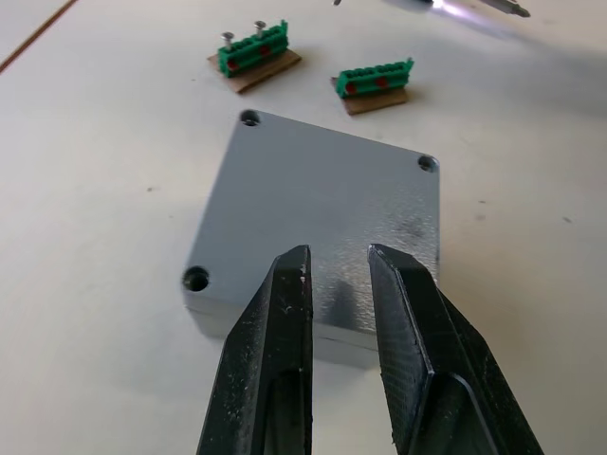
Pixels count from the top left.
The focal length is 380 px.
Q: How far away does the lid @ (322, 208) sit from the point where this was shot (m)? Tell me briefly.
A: About 0.128 m.
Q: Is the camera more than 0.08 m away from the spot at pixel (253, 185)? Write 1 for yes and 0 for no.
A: 1
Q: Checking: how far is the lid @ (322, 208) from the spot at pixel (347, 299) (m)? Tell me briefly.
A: Looks like 0.033 m.
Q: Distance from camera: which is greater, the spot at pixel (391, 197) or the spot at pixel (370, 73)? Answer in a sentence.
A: The spot at pixel (370, 73) is more distant.
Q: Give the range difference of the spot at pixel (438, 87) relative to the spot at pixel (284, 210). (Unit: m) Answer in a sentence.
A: It's 0.128 m farther away.
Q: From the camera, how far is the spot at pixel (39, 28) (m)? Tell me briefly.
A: Depth: 0.222 m.
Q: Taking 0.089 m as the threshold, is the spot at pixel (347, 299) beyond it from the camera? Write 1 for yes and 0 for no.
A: 1
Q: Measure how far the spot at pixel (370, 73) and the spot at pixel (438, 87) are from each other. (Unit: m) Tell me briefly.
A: About 0.057 m.
